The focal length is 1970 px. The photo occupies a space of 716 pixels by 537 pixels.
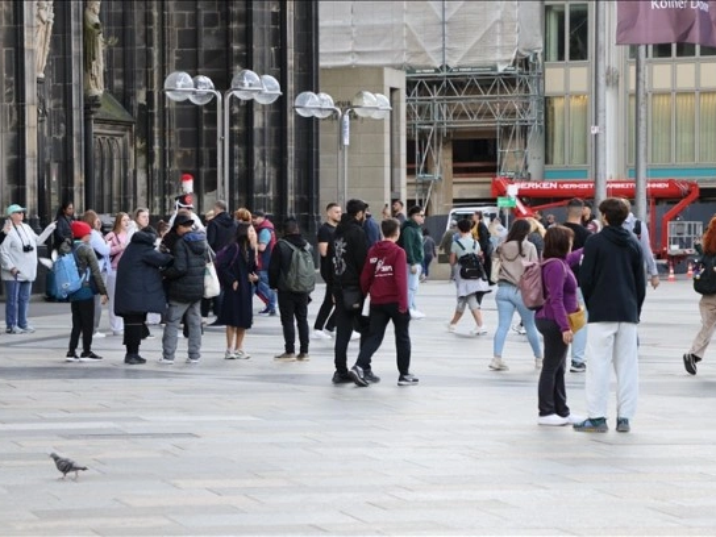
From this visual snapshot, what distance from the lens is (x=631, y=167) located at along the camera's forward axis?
76.5 meters

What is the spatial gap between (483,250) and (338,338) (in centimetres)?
2409

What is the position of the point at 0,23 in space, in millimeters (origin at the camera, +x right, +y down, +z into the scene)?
(-5939, -4081, 32627)

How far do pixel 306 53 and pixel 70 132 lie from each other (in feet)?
41.7

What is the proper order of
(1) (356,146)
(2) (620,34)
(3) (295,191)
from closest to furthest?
(2) (620,34) → (3) (295,191) → (1) (356,146)

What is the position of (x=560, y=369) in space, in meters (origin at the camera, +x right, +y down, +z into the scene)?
(1.52, 0.76, 14.83)

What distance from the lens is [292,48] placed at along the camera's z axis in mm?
47040

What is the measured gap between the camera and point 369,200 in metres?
58.9

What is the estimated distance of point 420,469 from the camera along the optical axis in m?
11.8

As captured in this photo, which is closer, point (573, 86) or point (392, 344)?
point (392, 344)

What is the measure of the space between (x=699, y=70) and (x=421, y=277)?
3051 cm

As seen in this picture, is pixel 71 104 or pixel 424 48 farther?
pixel 424 48

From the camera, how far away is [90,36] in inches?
1595

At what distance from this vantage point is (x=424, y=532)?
9.31 meters

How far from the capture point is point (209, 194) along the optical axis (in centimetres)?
4537

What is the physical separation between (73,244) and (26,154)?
39.8 feet

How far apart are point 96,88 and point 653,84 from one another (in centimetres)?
3981

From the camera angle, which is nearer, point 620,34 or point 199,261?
point 199,261

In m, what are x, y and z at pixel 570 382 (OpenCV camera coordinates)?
(2.00, 1.07, 18.58)

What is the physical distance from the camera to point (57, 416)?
572 inches

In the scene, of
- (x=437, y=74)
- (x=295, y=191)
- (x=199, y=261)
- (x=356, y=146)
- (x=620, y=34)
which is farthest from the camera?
(x=437, y=74)

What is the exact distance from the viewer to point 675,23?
117ft

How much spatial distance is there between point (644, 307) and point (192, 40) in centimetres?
1601
